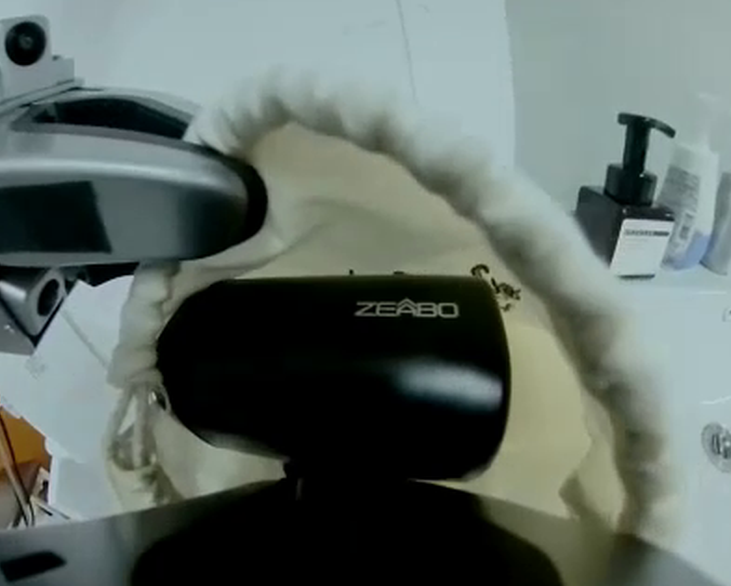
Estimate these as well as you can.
Taking depth into account, what's the distance between the spot at pixel x=443, y=93 and the spot at pixel x=452, y=105 in cm?
1.4 cm
16 cm — is the spot at pixel x=562, y=134 closer than that to the camera?
A: Yes
B: No
B: No
What depth does the camera see the spot at pixel x=443, y=93 at?
A: 6.7 cm
B: 10.4 cm
C: 16.2 cm
D: 25.2 cm
D: 25.2 cm
